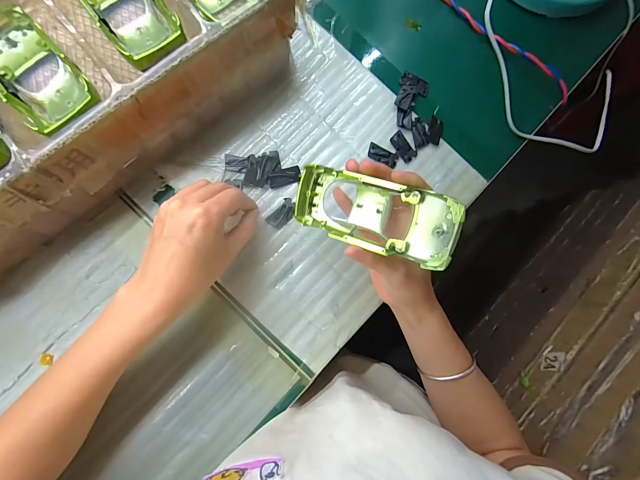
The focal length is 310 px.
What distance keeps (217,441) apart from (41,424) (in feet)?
0.453

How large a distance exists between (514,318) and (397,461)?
0.550m

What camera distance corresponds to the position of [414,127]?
34.0 cm

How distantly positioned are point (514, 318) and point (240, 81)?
26.06 inches

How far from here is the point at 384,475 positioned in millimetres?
201

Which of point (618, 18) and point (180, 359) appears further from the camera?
point (618, 18)

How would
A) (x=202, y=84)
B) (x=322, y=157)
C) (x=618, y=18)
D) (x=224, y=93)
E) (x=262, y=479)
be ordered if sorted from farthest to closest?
(x=618, y=18) > (x=322, y=157) > (x=224, y=93) > (x=202, y=84) > (x=262, y=479)

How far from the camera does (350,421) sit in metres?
0.255

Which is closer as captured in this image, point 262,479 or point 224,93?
point 262,479

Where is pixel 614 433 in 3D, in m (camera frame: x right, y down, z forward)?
(0.332, 0.218, 0.350)

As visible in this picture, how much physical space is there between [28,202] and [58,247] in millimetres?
82

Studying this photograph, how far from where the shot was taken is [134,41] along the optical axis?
0.884ft

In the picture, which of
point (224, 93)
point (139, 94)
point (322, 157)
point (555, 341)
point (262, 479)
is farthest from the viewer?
point (555, 341)

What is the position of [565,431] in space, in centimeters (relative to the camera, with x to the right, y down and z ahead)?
(30.2, 23.6, 38.2)

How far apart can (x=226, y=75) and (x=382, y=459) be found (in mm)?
324

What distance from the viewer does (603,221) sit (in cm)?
65.2

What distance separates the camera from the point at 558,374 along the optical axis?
45.3cm

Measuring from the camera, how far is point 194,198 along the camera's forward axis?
23.9 cm

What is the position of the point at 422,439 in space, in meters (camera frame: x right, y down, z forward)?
(0.073, 0.142, 0.221)

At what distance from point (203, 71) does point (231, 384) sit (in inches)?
11.07

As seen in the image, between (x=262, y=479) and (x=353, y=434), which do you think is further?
(x=353, y=434)

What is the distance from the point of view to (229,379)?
302mm

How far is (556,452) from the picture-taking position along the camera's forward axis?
0.374m
